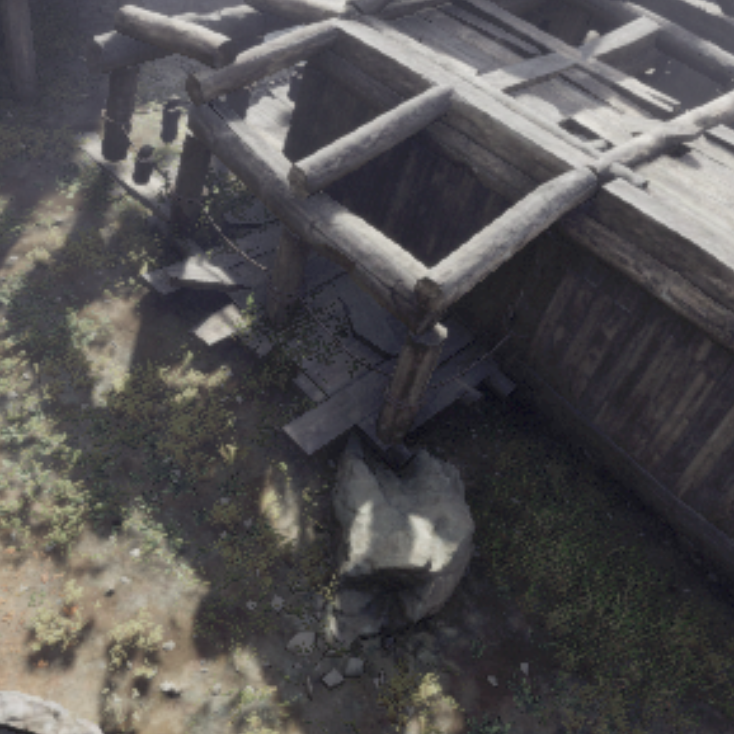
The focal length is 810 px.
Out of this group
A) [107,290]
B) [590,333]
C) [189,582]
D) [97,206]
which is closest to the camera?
[189,582]

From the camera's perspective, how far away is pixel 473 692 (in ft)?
28.6

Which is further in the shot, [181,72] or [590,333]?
[181,72]

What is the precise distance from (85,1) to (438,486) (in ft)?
43.0

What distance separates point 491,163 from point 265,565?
5381mm

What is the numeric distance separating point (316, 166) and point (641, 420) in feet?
16.2

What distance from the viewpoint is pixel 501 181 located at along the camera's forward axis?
9.76m

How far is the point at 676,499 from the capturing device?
391 inches

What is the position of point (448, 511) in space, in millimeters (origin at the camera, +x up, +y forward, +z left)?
(-1553, 9244, -899)

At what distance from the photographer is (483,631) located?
913 cm

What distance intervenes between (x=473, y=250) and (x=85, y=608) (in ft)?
17.7

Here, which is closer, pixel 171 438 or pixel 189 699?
pixel 189 699

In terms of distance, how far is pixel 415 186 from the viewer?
10956mm

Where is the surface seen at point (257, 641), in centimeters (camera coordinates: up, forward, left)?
(-276, 872, 112)

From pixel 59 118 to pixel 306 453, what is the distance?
320 inches

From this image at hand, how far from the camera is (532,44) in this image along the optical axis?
1164 centimetres

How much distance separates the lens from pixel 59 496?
30.6 ft

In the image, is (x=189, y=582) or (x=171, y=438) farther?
(x=171, y=438)

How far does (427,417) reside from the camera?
10.4 metres

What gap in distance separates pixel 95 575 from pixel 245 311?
3.75 m

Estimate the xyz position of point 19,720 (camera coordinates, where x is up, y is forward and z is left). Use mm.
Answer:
(-2996, 7414, 3007)

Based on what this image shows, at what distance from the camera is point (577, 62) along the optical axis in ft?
37.0

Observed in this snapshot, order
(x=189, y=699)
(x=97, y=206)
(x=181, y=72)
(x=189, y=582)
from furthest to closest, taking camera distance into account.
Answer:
(x=181, y=72) > (x=97, y=206) > (x=189, y=582) > (x=189, y=699)
